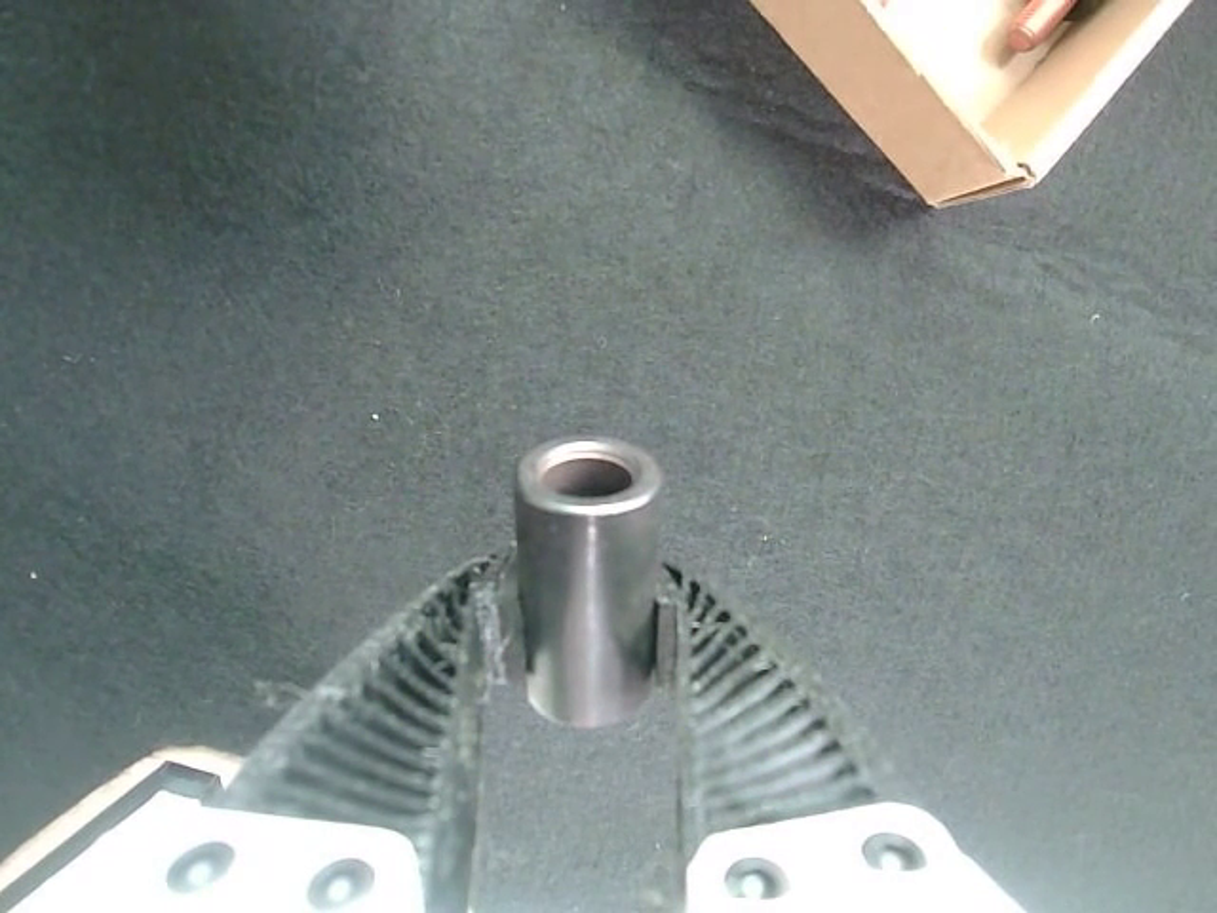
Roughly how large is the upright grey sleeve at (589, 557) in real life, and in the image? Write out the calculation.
Actual size ≈ 4.1 cm
Endpoints: (589, 440), (589, 727)
Apparent size = 727 - 440 = 287 px
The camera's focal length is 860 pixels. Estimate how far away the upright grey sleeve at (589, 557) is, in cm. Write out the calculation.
Distance = focal length * actual size / apparent size = 860 * 4.1 / 287 = 12.3 cm
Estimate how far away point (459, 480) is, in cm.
22.6
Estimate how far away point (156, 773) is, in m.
0.213
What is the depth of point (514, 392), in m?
0.227
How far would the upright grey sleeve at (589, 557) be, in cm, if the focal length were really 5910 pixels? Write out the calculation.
Distance = focal length * actual size / apparent size = 5910 * 4.1 / 287 = 84.4 cm
